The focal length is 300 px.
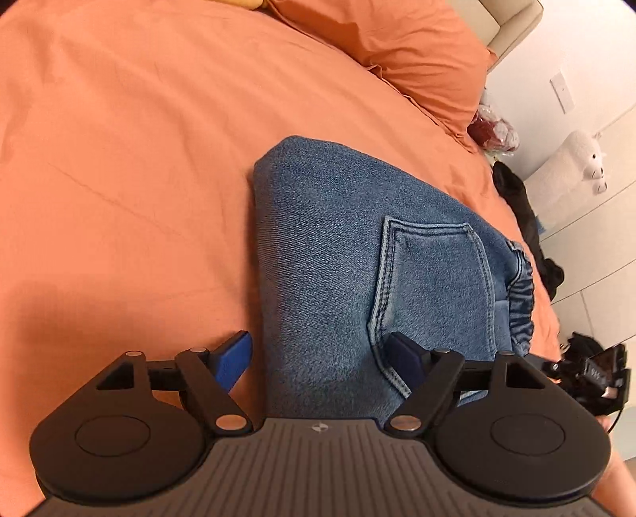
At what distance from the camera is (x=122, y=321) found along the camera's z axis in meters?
0.10

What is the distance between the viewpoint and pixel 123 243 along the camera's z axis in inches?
4.45

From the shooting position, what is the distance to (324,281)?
0.14 meters

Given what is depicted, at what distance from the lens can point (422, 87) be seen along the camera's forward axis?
0.57m

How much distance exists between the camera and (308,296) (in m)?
0.13

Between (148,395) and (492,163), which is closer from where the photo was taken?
(148,395)

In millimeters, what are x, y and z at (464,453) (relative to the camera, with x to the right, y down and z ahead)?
(30, 39, 46)

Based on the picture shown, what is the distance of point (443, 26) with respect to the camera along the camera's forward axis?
47.8 centimetres

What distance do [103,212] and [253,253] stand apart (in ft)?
0.27

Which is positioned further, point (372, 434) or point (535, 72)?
point (535, 72)

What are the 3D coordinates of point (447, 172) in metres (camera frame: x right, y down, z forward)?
(0.216, -0.154, 0.440)

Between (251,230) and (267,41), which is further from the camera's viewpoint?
(267,41)

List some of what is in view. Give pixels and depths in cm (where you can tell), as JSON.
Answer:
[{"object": "white plush animal", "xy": [576, 166]}, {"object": "back pocket", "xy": [429, 279]}, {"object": "orange bedsheet", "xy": [119, 159], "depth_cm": 12.5}]

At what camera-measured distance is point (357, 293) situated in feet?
0.46

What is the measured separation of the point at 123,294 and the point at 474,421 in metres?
0.13

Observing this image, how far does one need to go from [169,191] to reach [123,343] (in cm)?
8.1

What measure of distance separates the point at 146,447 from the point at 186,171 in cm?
14.4

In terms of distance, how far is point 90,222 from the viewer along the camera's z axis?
105 mm
